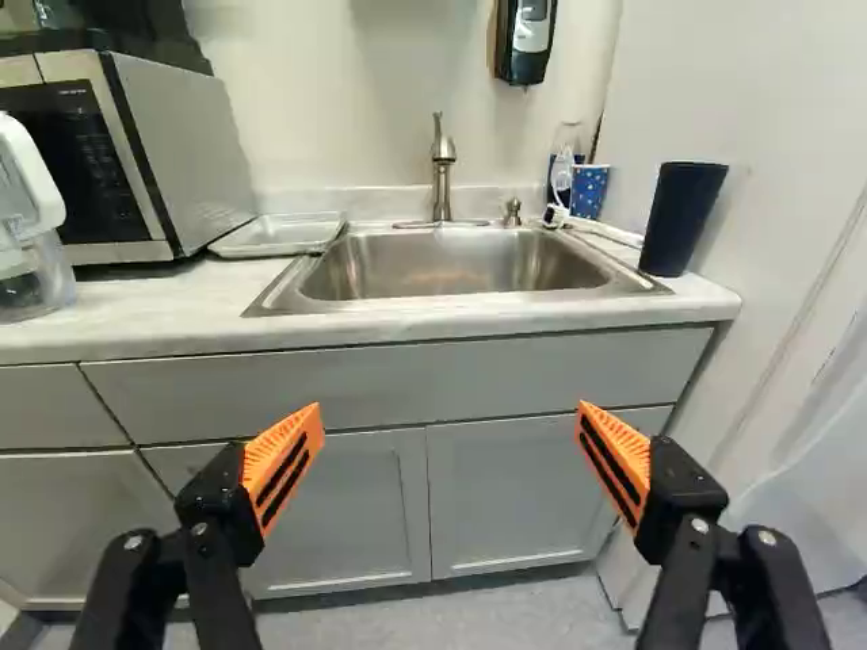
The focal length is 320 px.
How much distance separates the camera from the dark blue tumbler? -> 491 millimeters.
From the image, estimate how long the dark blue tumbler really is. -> 169 millimeters.
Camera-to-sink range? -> 872 millimeters.
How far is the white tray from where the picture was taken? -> 779 millimeters.
